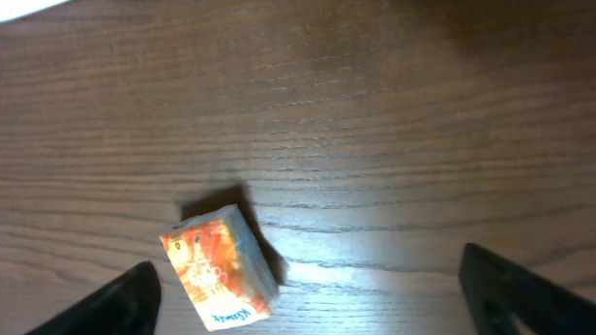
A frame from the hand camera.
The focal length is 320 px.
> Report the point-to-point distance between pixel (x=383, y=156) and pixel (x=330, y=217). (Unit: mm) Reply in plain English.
Around 52 millimeters, point to point.
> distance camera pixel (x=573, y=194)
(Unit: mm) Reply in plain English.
174 millimeters, roughly.
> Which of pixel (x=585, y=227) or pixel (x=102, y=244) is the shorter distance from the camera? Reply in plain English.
Pixel (x=585, y=227) is in front.
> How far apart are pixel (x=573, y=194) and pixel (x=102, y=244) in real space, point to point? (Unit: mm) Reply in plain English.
318 millimeters or so.
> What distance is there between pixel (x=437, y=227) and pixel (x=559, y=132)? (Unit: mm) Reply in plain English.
Approximately 83 millimeters.
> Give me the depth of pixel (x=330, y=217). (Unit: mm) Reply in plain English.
Roughly 204 millimeters.
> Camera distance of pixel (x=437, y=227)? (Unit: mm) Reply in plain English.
That's 192 millimeters.
